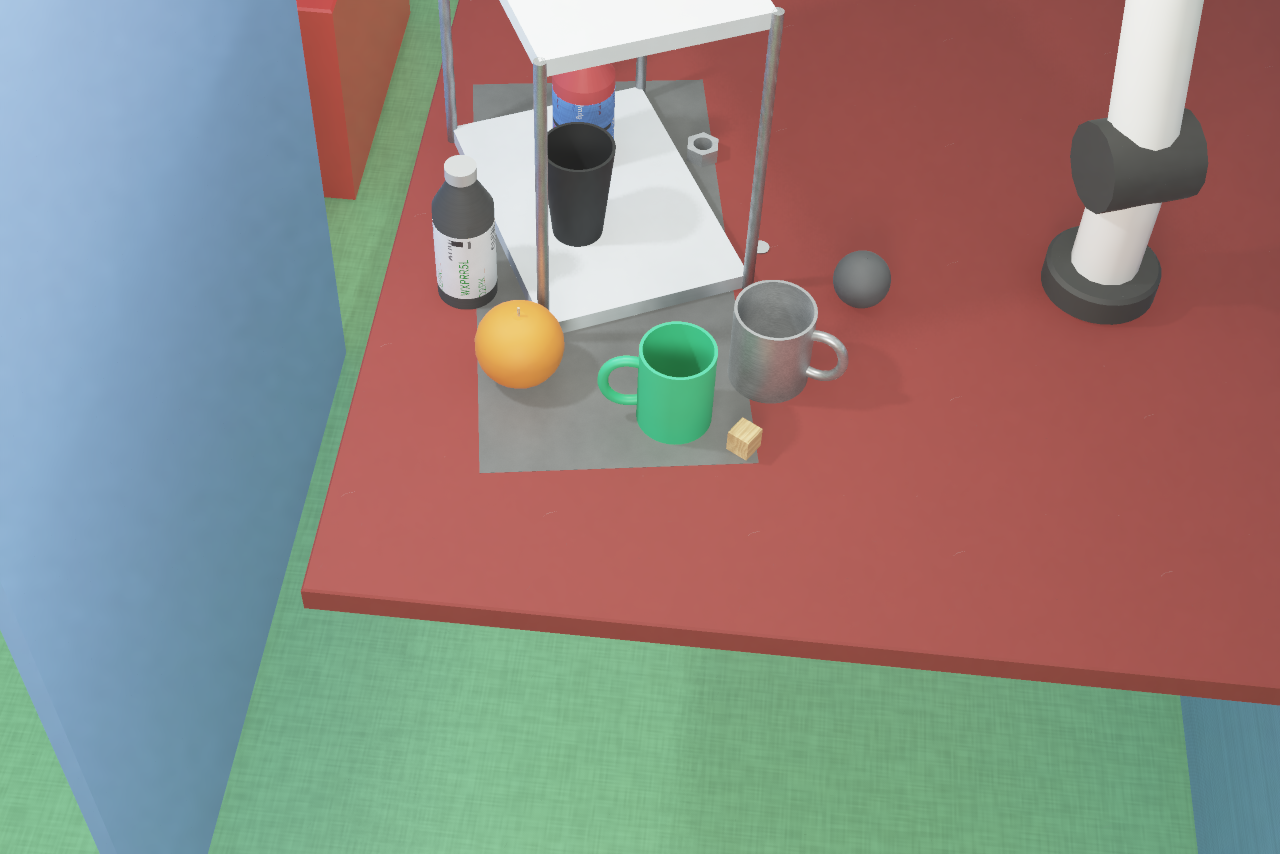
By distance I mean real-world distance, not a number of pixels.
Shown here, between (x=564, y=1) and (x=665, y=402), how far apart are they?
36.0 cm

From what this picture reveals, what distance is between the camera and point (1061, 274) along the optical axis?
1.74 meters

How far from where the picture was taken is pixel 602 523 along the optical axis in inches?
61.86

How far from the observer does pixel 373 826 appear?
234.4 centimetres

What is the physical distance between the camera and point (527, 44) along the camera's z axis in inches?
58.24

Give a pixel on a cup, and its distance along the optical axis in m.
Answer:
(579, 181), 1.688 m

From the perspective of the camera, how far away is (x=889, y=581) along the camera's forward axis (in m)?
1.54

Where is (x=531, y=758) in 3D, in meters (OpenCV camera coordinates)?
(-0.148, 0.452, 2.416)

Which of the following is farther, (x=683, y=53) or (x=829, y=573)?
(x=683, y=53)

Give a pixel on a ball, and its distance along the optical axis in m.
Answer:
(862, 279), 1.708 m

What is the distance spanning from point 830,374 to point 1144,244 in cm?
33.7

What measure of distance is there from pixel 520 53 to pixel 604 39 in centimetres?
53.2

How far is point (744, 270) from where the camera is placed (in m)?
1.74

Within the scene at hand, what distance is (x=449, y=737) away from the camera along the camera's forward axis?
243.3cm

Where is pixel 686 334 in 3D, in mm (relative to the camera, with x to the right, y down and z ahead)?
(42, -84, 1615)

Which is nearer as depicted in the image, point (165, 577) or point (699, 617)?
point (699, 617)

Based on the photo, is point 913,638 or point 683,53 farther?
point 683,53

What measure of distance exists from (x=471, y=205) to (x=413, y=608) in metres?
0.38

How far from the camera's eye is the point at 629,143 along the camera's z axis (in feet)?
6.14
